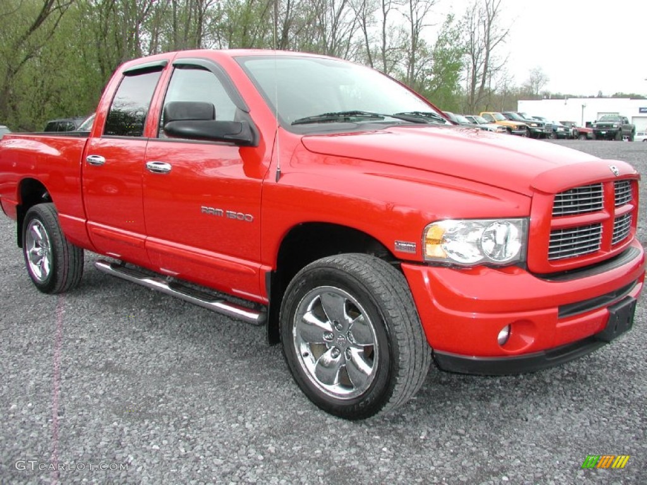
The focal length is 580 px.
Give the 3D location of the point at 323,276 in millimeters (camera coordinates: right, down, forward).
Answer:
(1, 163, 2736)

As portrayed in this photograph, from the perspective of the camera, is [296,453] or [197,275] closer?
[296,453]

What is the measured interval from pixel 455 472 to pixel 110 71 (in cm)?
2503

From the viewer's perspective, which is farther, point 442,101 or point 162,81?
point 442,101

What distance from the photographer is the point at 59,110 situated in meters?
23.3

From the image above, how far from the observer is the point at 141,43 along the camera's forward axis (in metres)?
25.4

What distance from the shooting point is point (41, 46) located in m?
22.0

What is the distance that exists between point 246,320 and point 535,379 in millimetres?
1668

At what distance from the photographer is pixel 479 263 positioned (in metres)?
2.38

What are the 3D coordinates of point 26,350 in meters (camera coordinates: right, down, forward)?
(-1.91, 0.69, 3.72)

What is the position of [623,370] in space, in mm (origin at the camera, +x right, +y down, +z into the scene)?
(1748, 746, 3367)

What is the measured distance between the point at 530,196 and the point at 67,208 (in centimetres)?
354

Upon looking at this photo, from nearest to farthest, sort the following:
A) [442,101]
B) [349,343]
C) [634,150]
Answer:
[349,343]
[634,150]
[442,101]

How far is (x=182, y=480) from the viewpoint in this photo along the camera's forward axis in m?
2.37

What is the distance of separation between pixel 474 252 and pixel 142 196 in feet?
7.43

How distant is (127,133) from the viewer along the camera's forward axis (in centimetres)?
401

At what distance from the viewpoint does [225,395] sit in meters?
3.09

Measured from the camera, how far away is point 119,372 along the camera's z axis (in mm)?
3389

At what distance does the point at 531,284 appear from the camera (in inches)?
93.0

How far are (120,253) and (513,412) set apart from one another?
2.82 metres

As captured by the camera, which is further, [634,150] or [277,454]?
[634,150]

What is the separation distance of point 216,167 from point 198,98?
0.58 meters

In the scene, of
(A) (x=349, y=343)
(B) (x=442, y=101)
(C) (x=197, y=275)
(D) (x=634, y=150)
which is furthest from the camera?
(B) (x=442, y=101)
